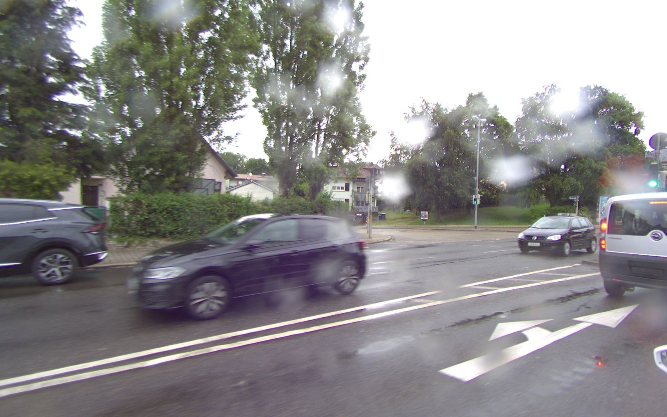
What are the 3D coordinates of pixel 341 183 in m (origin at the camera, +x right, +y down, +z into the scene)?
(1.45, -4.31, 62.08)

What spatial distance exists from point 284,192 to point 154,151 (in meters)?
7.84

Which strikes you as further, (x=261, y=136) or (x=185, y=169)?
(x=261, y=136)

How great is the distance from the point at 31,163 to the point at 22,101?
2.19 meters

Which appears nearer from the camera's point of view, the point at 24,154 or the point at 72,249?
the point at 72,249

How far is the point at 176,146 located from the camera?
38.3 ft

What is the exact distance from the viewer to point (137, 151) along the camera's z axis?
11370 millimetres

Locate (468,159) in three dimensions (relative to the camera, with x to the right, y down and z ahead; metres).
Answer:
(18.39, -6.40, 47.42)

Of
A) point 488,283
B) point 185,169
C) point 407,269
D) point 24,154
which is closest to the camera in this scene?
point 488,283

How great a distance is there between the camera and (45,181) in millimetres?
9827

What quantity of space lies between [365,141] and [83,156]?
1374 cm

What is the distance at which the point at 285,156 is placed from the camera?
1823 cm

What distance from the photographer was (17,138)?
10807 mm

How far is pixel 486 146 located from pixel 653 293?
154ft

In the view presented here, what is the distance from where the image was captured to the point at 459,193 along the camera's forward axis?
4456 centimetres

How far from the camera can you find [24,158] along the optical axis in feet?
33.7

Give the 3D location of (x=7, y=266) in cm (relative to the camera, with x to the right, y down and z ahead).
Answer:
(-610, 104, 651)

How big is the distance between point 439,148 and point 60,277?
4233 cm

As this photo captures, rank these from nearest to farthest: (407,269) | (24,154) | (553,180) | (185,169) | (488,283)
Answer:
(488,283), (407,269), (24,154), (185,169), (553,180)

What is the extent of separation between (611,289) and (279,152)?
1315 centimetres

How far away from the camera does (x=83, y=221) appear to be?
7.19m

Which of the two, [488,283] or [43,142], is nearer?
[488,283]

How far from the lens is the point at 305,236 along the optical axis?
21.0 ft
